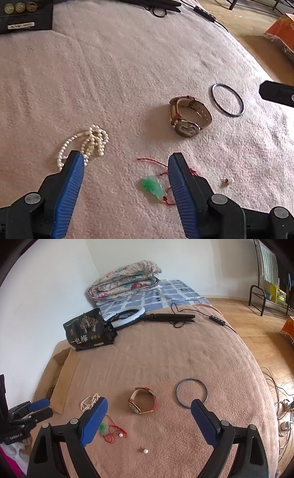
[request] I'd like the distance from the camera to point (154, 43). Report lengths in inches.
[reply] ~15.3 inches.
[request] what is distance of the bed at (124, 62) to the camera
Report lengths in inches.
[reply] ~13.1 inches.
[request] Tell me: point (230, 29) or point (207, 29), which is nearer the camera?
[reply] Point (207, 29).
